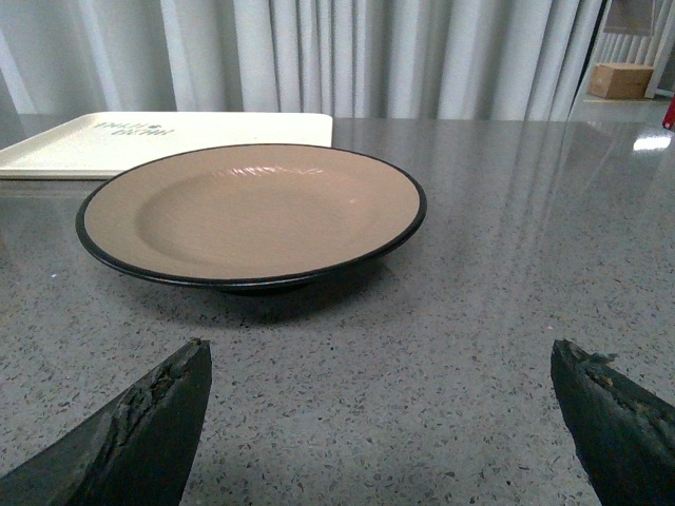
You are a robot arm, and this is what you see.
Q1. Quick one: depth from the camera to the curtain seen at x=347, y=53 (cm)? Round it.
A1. approx. 65 cm

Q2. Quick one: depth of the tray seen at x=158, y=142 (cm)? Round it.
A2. approx. 56 cm

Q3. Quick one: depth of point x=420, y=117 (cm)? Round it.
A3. approx. 72 cm

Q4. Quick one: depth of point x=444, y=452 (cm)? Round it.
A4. approx. 17 cm

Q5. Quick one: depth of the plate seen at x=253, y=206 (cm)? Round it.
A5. approx. 33 cm

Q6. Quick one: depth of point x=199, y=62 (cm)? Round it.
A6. approx. 66 cm

